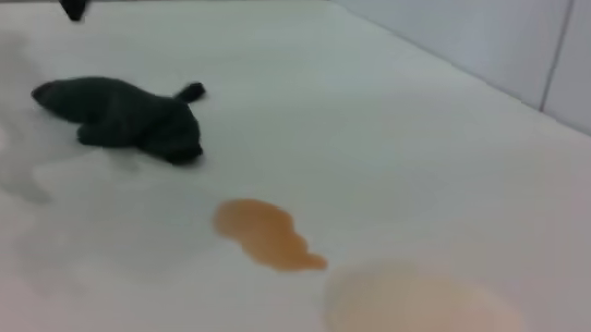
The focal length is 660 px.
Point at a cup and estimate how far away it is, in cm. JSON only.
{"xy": [427, 328], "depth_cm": 33.5}
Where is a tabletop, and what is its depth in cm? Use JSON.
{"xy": [329, 77], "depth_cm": 64.5}
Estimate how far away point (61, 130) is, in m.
0.49
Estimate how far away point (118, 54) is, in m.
0.64
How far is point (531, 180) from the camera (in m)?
0.50
